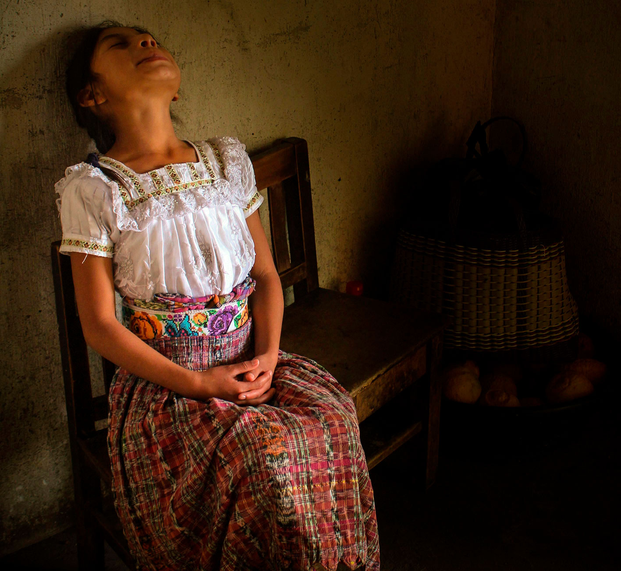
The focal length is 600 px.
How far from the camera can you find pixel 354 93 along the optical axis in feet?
7.03

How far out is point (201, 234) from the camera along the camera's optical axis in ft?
4.32

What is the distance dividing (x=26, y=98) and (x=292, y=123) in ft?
2.75

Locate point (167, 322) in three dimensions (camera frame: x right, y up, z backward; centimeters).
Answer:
(-31, -8, -132)

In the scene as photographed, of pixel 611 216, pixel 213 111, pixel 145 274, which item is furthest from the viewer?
pixel 611 216

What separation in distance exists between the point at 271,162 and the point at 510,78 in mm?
1416

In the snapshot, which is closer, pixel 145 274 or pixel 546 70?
pixel 145 274

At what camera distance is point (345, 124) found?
2143 millimetres

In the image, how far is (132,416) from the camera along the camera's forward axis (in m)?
1.23

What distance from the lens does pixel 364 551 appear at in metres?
1.25

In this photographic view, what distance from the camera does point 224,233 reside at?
4.46 feet

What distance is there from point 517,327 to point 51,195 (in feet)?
5.21

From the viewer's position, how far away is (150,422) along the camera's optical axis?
47.5 inches

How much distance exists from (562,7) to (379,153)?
95cm

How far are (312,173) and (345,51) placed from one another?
16.9 inches

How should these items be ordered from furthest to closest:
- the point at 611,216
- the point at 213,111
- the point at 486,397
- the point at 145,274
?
the point at 611,216 > the point at 486,397 > the point at 213,111 > the point at 145,274

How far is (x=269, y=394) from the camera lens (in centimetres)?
132

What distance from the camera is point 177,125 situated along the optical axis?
1646 mm

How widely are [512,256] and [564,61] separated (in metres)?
0.94

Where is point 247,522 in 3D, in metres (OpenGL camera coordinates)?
(-0.11, -0.43, -1.10)

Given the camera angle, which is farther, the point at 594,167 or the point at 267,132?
the point at 594,167

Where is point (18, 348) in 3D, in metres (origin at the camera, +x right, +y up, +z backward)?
(-0.73, -0.16, -1.51)

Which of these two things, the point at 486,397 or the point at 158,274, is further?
the point at 486,397
